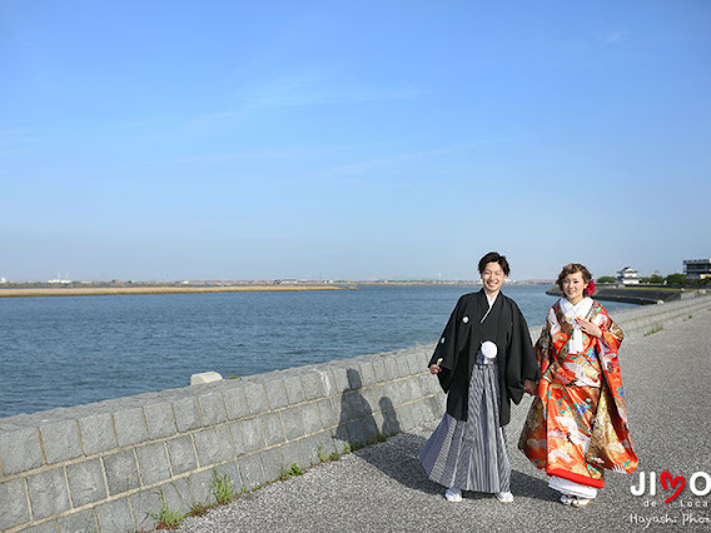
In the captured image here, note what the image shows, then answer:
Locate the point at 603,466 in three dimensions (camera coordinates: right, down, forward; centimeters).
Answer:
(198, 159, 500)

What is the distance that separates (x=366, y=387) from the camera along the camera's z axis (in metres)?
6.84

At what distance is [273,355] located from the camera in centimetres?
3229

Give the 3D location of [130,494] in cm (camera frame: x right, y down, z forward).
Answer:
(-153, 156, 432)

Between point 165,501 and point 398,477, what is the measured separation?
6.78 ft

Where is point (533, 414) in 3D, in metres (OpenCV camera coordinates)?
(1.48, 1.23, 5.20)

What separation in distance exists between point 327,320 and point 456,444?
5374 cm

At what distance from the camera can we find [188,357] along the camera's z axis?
33.2 metres

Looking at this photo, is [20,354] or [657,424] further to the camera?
[20,354]

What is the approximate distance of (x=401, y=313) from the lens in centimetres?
7058

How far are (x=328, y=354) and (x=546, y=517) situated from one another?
27178 mm

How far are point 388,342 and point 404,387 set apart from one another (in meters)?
30.5

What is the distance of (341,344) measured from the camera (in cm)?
3632

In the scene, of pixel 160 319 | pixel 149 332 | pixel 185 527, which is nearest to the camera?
pixel 185 527

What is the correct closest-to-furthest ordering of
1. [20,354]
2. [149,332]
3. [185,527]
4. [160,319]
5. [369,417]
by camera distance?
[185,527]
[369,417]
[20,354]
[149,332]
[160,319]

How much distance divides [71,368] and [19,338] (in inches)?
733

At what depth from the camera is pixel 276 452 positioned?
5.52 meters

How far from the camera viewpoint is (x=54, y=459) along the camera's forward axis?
3.93m

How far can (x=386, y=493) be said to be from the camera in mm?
5196

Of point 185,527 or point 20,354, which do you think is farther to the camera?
point 20,354

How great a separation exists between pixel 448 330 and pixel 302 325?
155ft

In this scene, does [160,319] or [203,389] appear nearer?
[203,389]

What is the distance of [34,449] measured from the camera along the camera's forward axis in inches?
151
